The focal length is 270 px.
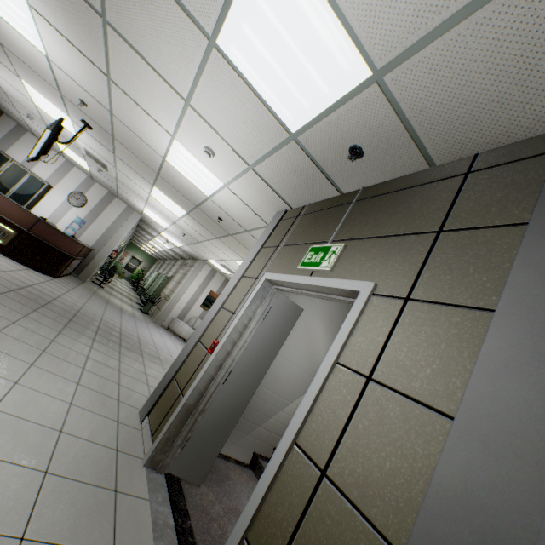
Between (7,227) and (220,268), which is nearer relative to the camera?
(7,227)

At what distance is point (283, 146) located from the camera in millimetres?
2881

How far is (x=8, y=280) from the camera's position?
5.07 metres

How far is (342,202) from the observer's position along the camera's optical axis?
287cm

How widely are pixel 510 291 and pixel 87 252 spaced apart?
1138 cm

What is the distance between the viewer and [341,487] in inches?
47.7

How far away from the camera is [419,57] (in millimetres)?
1579

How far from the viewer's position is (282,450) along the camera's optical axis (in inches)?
59.0

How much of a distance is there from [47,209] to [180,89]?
31.3 feet

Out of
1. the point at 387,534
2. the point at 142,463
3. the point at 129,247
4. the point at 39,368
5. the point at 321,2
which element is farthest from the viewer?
the point at 129,247

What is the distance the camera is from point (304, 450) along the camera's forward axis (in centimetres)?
146

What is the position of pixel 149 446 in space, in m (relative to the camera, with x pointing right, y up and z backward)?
(-1.21, -1.72, -2.69)

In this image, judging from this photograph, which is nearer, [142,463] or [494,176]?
[494,176]

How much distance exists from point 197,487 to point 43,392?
175 centimetres

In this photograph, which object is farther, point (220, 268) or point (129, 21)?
point (220, 268)

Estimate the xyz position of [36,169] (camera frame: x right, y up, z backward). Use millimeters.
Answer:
(-8150, 3568, -9398)

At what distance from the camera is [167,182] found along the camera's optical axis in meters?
5.88

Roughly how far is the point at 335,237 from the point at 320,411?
154cm

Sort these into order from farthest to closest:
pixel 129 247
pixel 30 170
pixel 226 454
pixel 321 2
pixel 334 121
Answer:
1. pixel 129 247
2. pixel 30 170
3. pixel 226 454
4. pixel 334 121
5. pixel 321 2

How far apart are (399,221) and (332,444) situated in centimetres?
153

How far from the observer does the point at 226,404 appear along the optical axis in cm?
284

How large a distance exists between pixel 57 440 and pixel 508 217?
135 inches

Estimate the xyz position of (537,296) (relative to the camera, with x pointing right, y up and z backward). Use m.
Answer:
(1.05, -0.10, -1.08)
